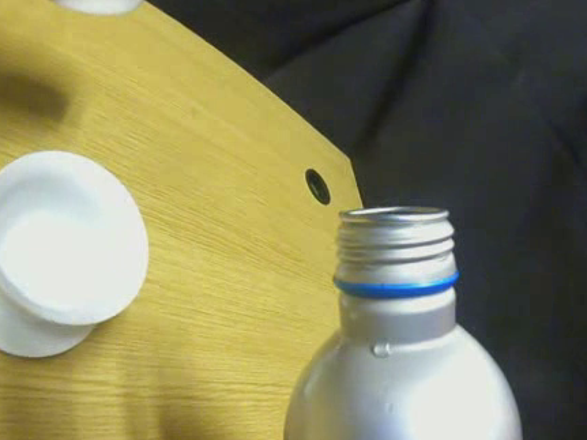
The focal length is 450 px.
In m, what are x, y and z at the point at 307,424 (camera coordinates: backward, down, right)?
(-0.088, 0.051, 0.001)

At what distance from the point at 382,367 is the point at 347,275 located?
2.3 centimetres

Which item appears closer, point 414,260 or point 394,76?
point 414,260

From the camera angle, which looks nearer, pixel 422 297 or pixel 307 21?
pixel 422 297

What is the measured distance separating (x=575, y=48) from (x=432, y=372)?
0.61 metres

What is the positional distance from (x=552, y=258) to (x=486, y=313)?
0.11 metres

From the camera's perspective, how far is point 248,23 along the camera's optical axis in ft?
2.25

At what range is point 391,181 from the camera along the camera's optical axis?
591 mm

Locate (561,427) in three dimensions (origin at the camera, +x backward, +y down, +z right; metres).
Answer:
(-0.355, 0.244, 0.287)

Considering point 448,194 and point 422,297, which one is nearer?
point 422,297

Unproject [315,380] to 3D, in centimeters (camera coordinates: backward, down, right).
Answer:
(-9.3, 4.1, 0.4)

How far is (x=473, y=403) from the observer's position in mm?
79

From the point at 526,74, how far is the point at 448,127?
12.8 cm

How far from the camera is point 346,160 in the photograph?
65.5cm

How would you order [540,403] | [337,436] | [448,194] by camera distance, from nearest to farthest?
[337,436]
[540,403]
[448,194]

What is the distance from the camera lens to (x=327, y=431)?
83mm

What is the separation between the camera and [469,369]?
85 mm

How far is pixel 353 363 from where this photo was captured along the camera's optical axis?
3.49 inches

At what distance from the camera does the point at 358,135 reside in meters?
0.62

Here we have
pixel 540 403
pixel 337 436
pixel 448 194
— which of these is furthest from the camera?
pixel 448 194

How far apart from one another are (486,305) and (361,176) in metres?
0.27

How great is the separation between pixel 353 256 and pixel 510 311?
45.2 cm

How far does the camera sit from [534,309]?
0.44 meters
